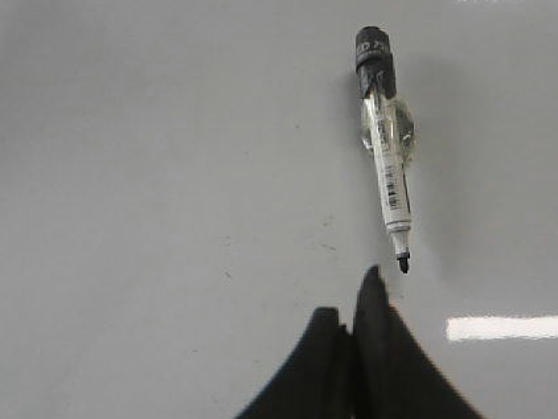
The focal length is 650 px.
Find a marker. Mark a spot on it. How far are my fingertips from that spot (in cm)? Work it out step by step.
Where the fingertips would meet: at (355, 392), depth: about 11.6 cm
Marker: at (386, 155), depth: about 34.6 cm
Forward = object depth - fingertip depth = 34.6 - 11.6 = 23.0 cm
Right of the fingertips: about 1.6 cm
Down from the fingertips: about -6.1 cm
Distance = sqrt(forward^2 + right^2 + down^2) = sqrt(23.0^2 + 1.6^2 + (-6.1)^2) = 23.8 cm
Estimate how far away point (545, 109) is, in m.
0.368
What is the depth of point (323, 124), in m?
0.377
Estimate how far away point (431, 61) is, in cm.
38.1
